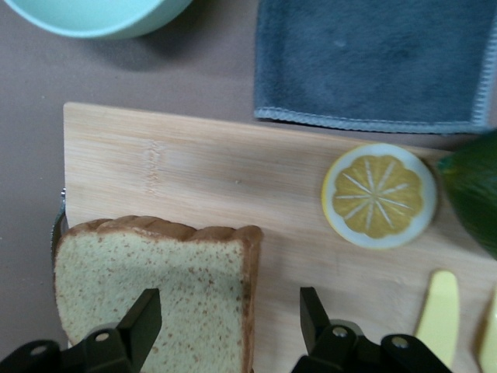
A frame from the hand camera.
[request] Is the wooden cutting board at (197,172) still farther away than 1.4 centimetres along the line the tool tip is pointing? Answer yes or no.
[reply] Yes.
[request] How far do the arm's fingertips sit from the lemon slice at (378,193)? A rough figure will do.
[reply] 10 centimetres.
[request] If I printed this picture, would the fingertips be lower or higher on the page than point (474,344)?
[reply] Higher.
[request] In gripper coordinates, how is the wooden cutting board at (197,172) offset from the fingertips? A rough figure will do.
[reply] Left 2 centimetres / up 7 centimetres / forward 3 centimetres.
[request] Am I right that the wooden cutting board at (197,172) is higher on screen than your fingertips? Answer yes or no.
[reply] Yes.
